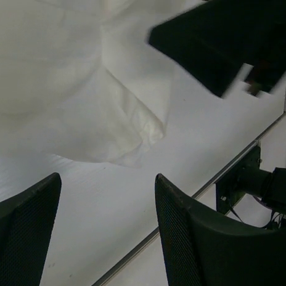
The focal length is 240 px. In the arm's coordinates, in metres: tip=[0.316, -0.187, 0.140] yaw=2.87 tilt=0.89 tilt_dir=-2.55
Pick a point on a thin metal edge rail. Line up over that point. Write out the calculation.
Thin metal edge rail: at (142, 245)
Spot straight below the gripper: (32, 141)
Offset right in the picture ≈ 0.173 m
Offset up in the picture ≈ -0.203 m
Picture right, in the arm's axes = (cos(yaw), sin(yaw)) = (cos(2.87), sin(2.87)) = (-0.963, 0.268)
Picture up, in the arm's axes = (-sin(yaw), cos(yaw)) = (-0.268, -0.963)
Move = offset right × picture right + offset up × picture up = 0.173 × (-0.963, 0.268) + (-0.203) × (-0.268, -0.963) = (-0.112, 0.242) m
New position = tip + move = (0.316, -0.187) + (-0.112, 0.242) = (0.204, 0.055) m
Distance to move = √((-0.112)² + 0.242²) = 0.267 m
Already lined up (within 0.02 m)? 0.267 ≥ 0.02, so no
